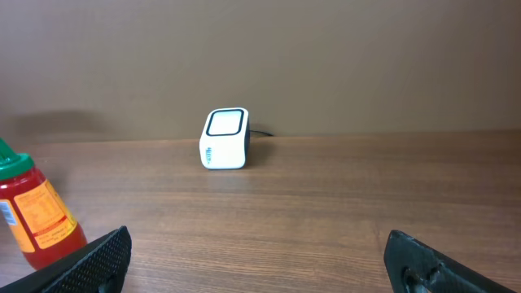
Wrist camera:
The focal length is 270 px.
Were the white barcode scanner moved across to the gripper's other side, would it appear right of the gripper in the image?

Yes.

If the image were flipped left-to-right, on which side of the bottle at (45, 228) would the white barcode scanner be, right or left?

Left.

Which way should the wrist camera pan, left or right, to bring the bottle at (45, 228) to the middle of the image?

Left.

